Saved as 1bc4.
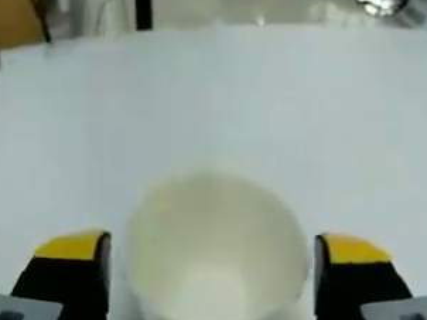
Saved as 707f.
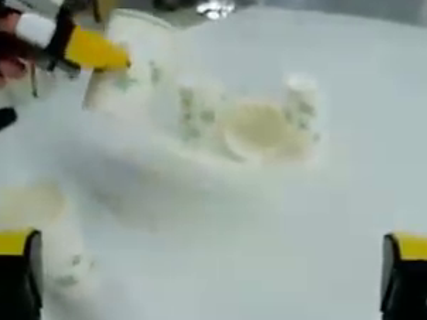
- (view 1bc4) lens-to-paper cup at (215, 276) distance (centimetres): 15
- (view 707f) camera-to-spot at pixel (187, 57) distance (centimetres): 68
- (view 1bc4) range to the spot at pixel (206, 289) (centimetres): 15
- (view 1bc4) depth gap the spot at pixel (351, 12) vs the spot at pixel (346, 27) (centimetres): 285
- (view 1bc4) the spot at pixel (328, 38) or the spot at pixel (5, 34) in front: spot at pixel (328, 38)
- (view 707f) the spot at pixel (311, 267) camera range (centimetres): 23
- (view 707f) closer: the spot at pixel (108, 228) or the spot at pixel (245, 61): spot at pixel (108, 228)
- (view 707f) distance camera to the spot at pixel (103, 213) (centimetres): 30
